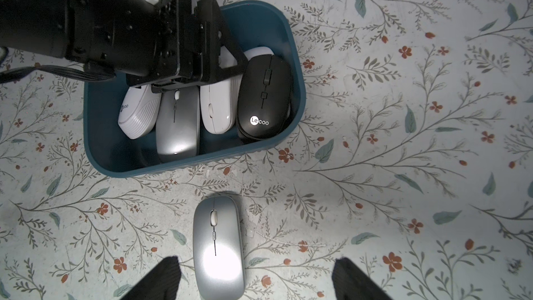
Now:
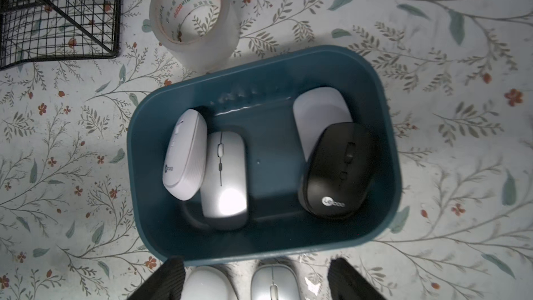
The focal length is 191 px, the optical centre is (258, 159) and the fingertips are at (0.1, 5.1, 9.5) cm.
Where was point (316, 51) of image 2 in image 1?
[241, 5]
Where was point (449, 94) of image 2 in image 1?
[359, 51]
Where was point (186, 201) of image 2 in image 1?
[140, 143]
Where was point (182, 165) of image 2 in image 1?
[136, 101]
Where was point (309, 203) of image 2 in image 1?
[241, 126]
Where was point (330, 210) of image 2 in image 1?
[258, 130]
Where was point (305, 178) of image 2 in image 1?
[236, 104]
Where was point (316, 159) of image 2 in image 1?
[243, 85]
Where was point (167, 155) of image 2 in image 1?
[125, 98]
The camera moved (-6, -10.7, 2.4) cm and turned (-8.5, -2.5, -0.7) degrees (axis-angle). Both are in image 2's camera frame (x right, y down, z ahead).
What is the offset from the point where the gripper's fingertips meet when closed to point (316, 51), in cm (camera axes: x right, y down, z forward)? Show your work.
In image 1: (241, 5)
Lens distortion: small, but non-square pixels can throw off triangulation
Depth by eye ~ 16.8 cm
Right of the camera ~ 5.2 cm
Down from the camera ~ -8.8 cm
From the fingertips = (right, down, depth) - fingertips = (5.2, -8.8, 16.8) - (0.1, 5.1, 9.5) = (5.1, -13.9, 7.3) cm
Would closing now pinch that exact spot? no
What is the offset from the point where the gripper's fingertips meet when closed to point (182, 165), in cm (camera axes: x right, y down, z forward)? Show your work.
In image 1: (136, 101)
Lens distortion: small
Without the rotation = (136, 101) rotated by (8.5, 2.5, 0.7) degrees = (142, 69)
Shift in y = 69 - 165 = -96 px
Pixels from centre = 69 - 159 = -90 px
Depth = (focal length * move down - pixels from centre * move ahead) / shift = (191 * (-10.7) - (-90) * 2.4) / (-96) = (-2043.7 - (-216)) / (-96) = -1827.7 / (-96) = 19.0 cm
Right of the camera = (x - centre x) * depth / focal length = (182 - 258) * 19.0 / 191 = -7.6 cm
Down from the camera = (y - centre y) * depth / focal length = (165 - 159) * 19.0 / 191 = 0.6 cm
From the fingertips = (right, down, depth) - fingertips = (-7.6, 0.6, 19.0) - (0.1, 5.1, 9.5) = (-7.7, -4.5, 9.5) cm
Would closing now pinch that exact spot? no
